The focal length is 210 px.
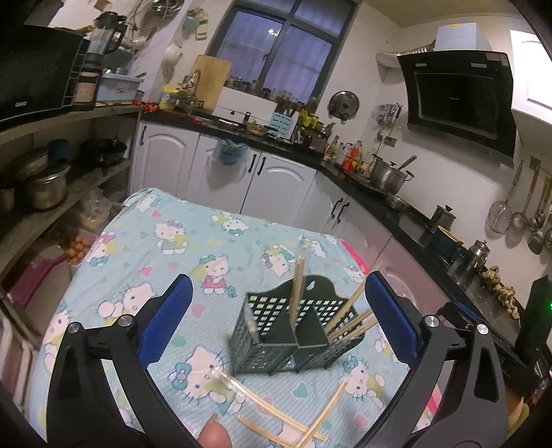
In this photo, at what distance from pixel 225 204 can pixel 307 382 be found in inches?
50.48

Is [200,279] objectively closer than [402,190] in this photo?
Yes

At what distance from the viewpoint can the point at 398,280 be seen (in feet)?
2.110

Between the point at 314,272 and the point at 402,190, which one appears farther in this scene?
the point at 402,190

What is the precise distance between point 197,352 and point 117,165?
1184mm

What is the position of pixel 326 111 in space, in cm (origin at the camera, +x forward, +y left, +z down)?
(172.9, -46.5, -98.8)

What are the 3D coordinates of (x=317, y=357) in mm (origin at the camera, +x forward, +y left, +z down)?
(268, -63, 209)

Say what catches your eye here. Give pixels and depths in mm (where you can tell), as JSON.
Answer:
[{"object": "dark green perforated basket", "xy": [293, 331]}, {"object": "desk", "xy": [166, 248], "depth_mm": 424}]

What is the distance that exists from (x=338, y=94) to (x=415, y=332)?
2.020m

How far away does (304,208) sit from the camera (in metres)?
1.500

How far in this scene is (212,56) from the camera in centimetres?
141.5

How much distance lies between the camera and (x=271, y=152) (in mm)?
1310

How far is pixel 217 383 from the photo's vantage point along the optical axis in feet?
0.728

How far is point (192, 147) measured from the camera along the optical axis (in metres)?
1.191

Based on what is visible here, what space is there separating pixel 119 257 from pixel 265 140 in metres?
1.265

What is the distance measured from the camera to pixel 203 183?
132.2cm

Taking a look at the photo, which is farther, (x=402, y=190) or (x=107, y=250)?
(x=402, y=190)

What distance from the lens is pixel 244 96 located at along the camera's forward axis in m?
1.570
